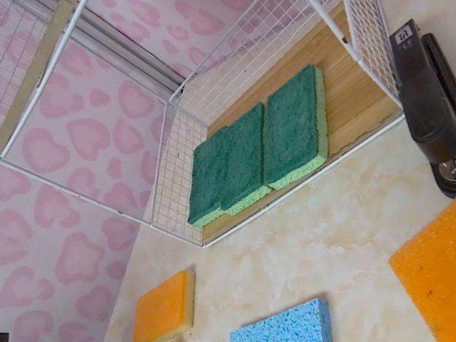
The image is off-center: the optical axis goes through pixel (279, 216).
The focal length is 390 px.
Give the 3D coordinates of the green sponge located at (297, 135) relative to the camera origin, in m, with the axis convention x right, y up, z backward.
[0.017, 0.085, -0.392]
